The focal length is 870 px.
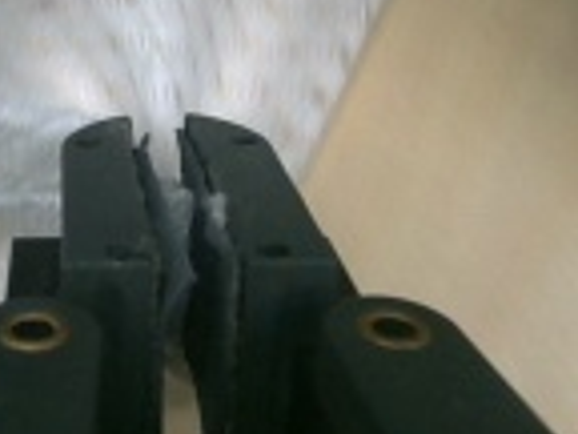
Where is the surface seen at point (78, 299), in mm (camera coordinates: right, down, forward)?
(-18, 7, 72)

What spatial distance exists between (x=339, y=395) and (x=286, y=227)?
1.8cm

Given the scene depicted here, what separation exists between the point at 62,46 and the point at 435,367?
0.175 ft

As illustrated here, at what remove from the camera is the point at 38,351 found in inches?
2.51

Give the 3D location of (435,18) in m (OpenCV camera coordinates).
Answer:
(0.017, -0.024, 0.111)

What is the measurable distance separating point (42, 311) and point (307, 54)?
0.158 feet

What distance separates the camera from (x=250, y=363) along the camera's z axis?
0.075m

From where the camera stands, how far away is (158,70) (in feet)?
0.314

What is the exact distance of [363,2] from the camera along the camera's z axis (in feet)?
0.347

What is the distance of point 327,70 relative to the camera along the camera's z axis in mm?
102

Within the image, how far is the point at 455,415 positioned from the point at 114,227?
32 millimetres

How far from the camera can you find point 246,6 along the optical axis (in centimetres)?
10.3

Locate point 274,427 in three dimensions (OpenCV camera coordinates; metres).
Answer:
(-0.002, 0.018, 0.077)

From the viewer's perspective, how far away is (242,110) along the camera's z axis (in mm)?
99

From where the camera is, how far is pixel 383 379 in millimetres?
65

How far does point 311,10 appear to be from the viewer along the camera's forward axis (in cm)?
10.4
